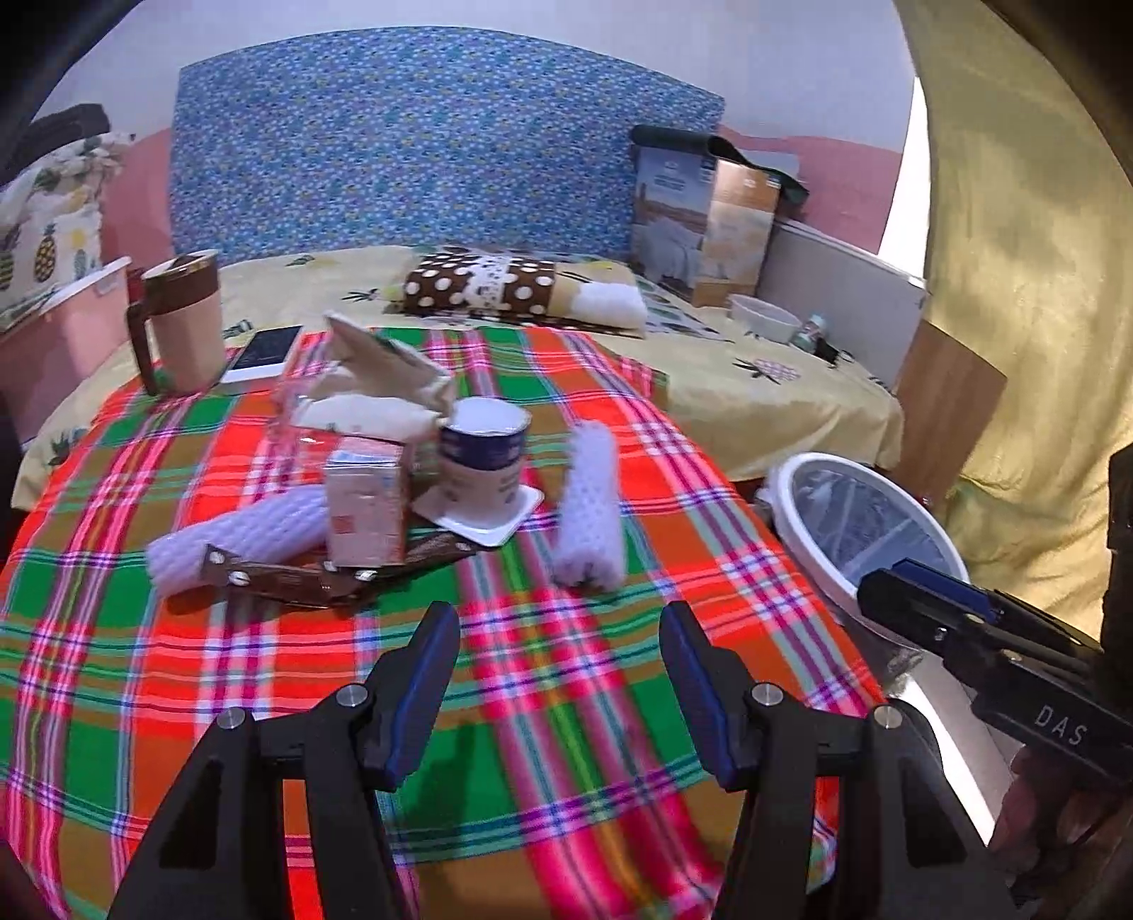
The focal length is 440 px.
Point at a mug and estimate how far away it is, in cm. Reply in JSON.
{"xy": [481, 445], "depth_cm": 21.5}
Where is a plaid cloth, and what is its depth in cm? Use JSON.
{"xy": [560, 793], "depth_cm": 13.9}
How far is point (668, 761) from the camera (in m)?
0.155
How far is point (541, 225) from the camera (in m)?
1.280
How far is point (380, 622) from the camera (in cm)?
18.9
